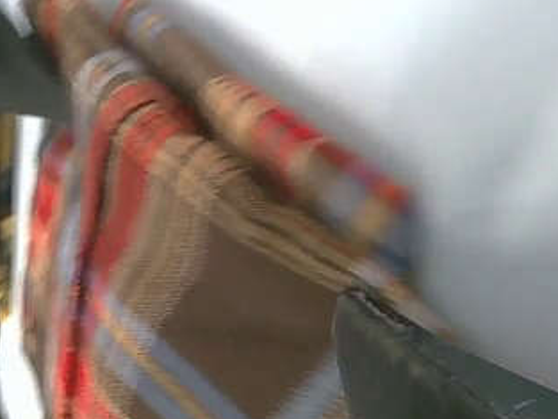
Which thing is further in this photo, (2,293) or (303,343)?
(2,293)

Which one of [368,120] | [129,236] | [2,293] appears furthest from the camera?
[2,293]

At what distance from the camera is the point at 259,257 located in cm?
18.0

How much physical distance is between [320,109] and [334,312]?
60 mm

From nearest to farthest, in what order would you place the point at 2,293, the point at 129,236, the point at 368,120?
the point at 368,120 < the point at 129,236 < the point at 2,293

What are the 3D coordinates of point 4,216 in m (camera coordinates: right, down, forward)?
(-0.206, 0.004, 0.525)

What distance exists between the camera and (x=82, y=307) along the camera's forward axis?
0.255 m

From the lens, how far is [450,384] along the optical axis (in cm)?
9.8

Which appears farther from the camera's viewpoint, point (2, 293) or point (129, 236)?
point (2, 293)

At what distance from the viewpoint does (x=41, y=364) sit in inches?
12.14

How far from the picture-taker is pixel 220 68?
0.685ft

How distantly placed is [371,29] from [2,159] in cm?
38.7

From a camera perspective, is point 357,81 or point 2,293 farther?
point 2,293

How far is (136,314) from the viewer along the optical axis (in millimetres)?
225

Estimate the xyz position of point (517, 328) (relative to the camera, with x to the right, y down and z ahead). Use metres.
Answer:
(0.046, 0.023, 0.147)

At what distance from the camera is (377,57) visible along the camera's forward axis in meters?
0.175

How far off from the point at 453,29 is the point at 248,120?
0.056 m

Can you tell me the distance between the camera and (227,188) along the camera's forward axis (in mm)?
185

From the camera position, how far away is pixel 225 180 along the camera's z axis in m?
0.186

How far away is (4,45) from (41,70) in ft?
0.065

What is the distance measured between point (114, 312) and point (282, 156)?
0.095 meters

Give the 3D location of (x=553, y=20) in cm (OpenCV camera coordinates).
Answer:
(4.9, -3.4, 13.6)
